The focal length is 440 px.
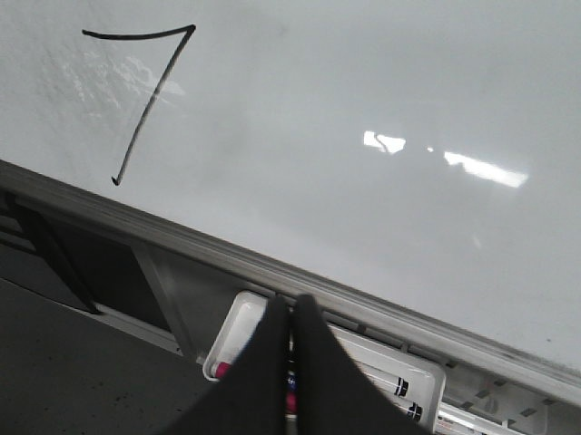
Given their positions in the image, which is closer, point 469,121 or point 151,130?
point 469,121

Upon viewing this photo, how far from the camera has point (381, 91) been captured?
0.802ft

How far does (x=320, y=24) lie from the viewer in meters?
0.24

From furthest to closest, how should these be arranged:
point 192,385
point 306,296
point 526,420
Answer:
point 192,385
point 526,420
point 306,296

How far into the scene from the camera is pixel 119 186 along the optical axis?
0.30 meters

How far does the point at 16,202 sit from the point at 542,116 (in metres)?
0.47

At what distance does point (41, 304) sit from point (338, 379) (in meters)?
1.27

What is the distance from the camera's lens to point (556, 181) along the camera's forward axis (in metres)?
0.23

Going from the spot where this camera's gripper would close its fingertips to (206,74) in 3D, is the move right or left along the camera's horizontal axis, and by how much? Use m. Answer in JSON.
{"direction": "left", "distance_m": 0.054}

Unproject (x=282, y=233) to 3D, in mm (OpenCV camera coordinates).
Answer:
(-7, 16, 277)

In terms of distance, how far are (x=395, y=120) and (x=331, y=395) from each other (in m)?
0.20

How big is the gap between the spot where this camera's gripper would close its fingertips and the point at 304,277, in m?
0.16

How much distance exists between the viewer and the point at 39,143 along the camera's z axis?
1.021 ft

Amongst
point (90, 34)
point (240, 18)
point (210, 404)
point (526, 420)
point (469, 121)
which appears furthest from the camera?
point (526, 420)

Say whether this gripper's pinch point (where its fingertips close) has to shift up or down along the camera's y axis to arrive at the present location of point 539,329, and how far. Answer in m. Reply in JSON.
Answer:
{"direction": "down", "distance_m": 0.036}

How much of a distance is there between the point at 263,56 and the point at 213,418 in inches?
8.91

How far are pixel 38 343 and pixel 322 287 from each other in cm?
106.3

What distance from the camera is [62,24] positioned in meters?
0.29

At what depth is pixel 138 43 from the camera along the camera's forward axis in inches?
10.87

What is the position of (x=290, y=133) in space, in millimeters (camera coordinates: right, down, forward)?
(-2, -44, 263)

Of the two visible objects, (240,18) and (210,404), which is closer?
(210,404)

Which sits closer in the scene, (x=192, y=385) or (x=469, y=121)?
(x=469, y=121)

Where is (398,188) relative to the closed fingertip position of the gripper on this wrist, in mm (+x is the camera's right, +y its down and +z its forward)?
(59, -43, 136)

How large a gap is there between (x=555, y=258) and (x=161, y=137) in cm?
24.0

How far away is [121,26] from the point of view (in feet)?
0.91

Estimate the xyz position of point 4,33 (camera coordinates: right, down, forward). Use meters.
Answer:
(-0.194, -0.117, 0.300)

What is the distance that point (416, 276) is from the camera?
0.857ft
